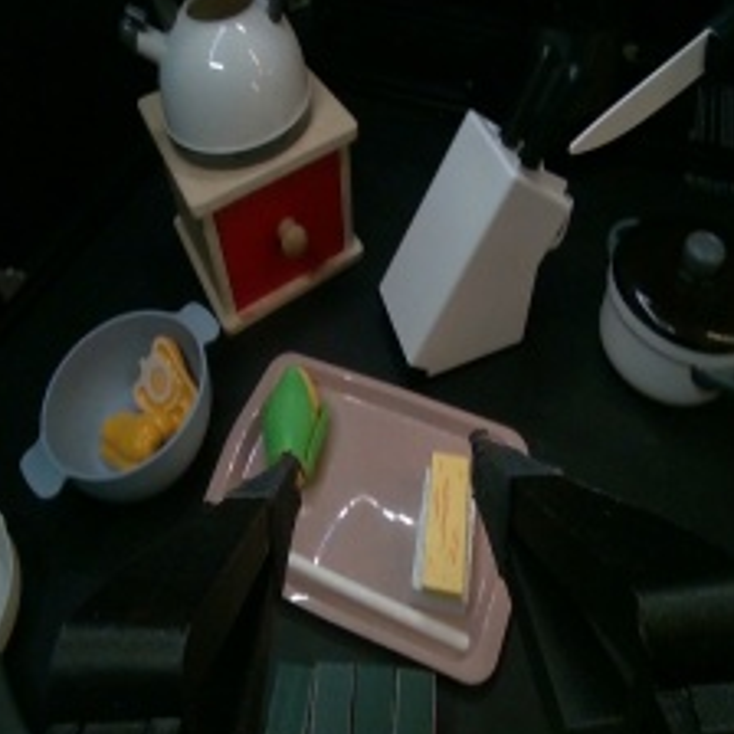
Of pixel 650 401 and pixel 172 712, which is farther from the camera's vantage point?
pixel 650 401

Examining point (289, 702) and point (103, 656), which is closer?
point (103, 656)

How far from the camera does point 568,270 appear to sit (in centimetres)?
49.3

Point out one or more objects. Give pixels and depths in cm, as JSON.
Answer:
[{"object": "black pot", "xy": [693, 296], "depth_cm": 38.3}, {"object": "blue bowl", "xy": [126, 411], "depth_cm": 41.5}, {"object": "pink board", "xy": [385, 509], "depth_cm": 37.2}]

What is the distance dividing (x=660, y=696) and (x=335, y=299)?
1.403ft

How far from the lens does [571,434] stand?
0.402 m

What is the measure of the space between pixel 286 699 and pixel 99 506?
197mm

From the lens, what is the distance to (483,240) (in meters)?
0.374

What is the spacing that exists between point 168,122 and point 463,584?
1.113 ft

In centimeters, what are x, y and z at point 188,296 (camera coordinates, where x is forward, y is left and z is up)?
(49.4, 17.2, 5.1)

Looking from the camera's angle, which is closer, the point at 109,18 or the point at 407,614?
the point at 407,614

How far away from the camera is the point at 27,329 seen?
18.92 inches

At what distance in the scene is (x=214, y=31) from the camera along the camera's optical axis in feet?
1.255

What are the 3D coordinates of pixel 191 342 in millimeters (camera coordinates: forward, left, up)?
(399, 137, 14)

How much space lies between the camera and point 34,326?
483 millimetres

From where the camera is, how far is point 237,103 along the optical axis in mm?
387

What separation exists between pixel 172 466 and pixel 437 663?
203 mm

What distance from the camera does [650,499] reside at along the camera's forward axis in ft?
1.219
